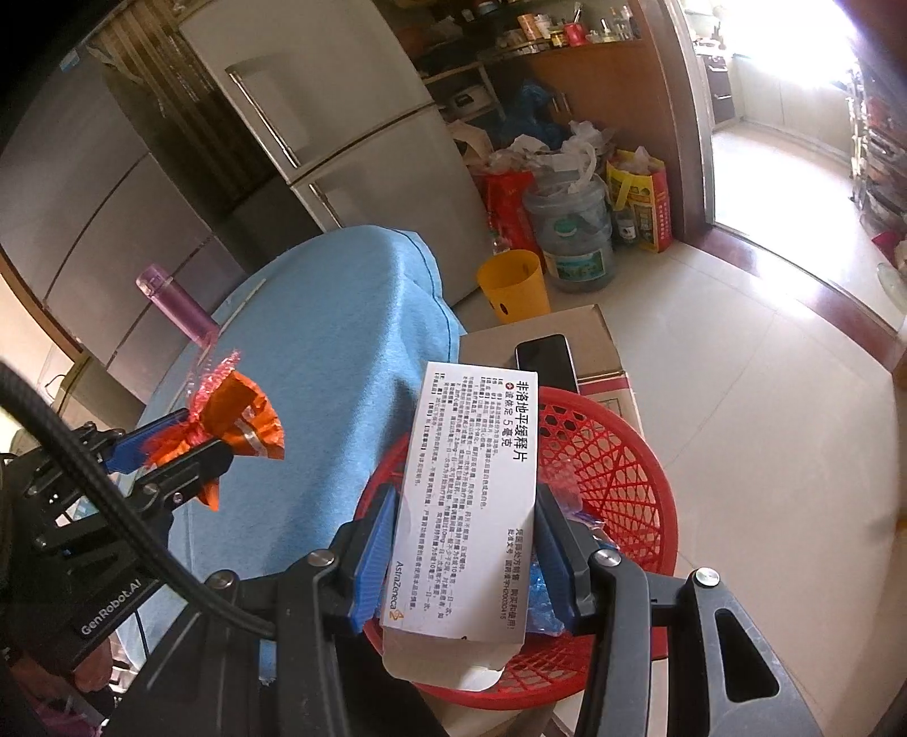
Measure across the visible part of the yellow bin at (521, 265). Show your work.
Real span ≈ 16.5 cm
Opposite edges: (484, 293), (543, 278)
Span in pixels = sqrt((543 - 484)^2 + (293 - 278)^2) = 61 px
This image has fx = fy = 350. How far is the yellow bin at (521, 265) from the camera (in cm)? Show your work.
Distance from the camera = focal length * real span / span in pixels = 350 * 16.5 / 61 = 94.7 cm
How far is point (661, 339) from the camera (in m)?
0.840
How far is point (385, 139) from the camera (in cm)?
77.7
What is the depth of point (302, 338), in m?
0.377
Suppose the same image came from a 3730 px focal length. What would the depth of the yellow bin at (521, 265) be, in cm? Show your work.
Distance from the camera = focal length * real span / span in pixels = 3730 * 16.5 / 61 = 1008.9 cm
